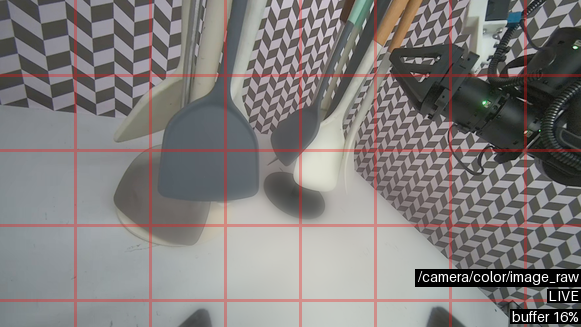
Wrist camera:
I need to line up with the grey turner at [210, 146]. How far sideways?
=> 9.5 cm left
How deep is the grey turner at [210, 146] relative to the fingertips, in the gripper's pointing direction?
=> 14.6 cm
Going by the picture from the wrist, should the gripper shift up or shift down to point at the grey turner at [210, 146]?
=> up
